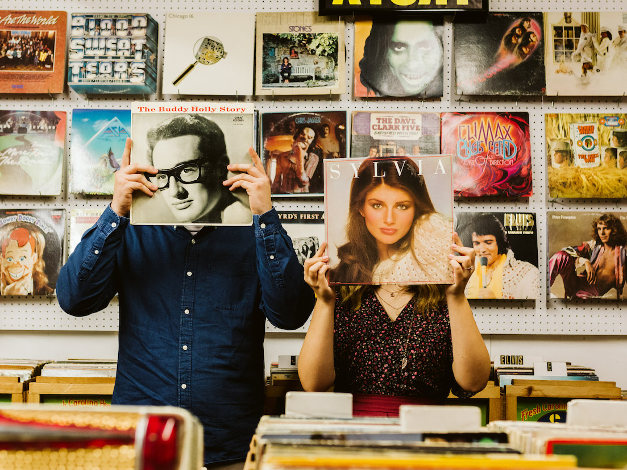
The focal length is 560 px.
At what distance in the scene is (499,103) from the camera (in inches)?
108

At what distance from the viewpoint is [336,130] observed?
272 centimetres

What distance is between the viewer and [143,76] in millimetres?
2648

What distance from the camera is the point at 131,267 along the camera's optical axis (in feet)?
5.38

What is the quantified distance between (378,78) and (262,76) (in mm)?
559

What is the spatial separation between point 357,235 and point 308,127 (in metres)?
1.32

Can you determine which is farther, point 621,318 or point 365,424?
point 621,318

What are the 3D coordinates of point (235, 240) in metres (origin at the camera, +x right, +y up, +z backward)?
(-0.23, -0.02, -1.67)

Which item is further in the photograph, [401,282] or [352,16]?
[352,16]

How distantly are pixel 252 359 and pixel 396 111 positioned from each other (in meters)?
1.58

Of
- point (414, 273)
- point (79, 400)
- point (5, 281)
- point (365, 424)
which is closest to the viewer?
point (365, 424)

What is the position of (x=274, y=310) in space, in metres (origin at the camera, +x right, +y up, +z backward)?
(-0.11, -0.21, -1.56)

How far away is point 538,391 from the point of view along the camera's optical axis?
7.27 ft

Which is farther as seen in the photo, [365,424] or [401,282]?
[401,282]

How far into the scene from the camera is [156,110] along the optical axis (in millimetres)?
1552

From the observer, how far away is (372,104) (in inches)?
108

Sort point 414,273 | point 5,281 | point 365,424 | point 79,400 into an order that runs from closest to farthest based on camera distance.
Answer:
1. point 365,424
2. point 414,273
3. point 79,400
4. point 5,281

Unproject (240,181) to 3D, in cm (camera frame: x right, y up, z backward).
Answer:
(-20, 15, -152)

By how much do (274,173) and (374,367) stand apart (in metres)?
1.37

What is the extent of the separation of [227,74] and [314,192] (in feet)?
2.33

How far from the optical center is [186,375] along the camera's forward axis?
154 cm

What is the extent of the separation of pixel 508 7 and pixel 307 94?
1074 millimetres

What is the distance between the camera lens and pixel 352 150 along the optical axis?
107 inches
